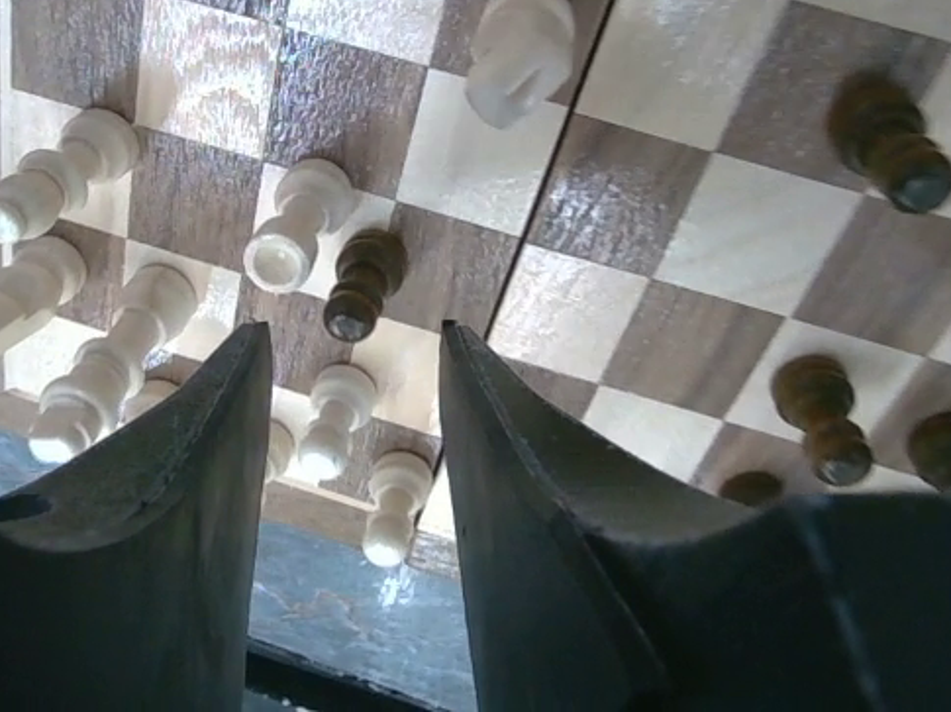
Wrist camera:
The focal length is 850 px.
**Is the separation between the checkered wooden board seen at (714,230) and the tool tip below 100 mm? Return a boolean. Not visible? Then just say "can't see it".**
true

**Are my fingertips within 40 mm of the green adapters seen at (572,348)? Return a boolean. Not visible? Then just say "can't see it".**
can't see it

